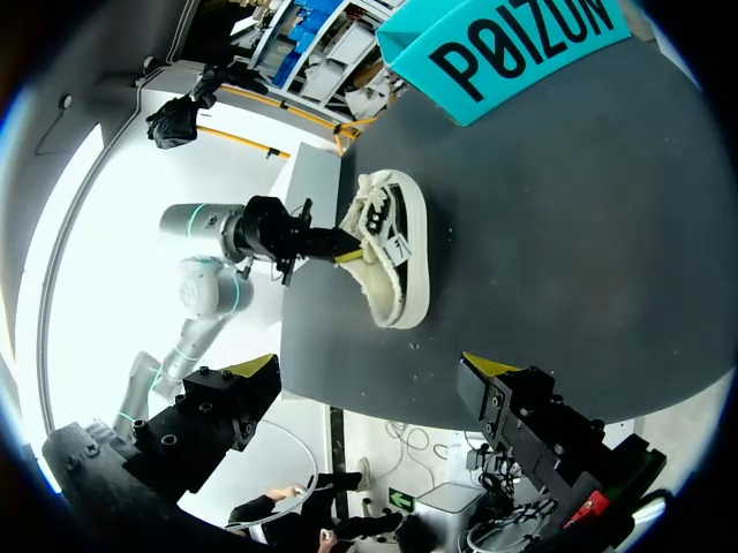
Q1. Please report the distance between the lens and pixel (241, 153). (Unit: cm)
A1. 168.9 cm

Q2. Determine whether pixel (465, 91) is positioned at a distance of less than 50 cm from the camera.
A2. yes

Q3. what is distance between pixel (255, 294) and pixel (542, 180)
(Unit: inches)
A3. 67.9 in

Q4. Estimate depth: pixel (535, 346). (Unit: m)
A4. 0.186 m

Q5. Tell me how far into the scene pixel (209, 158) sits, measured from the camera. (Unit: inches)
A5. 60.1 in

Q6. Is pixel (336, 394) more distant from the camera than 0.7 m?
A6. no

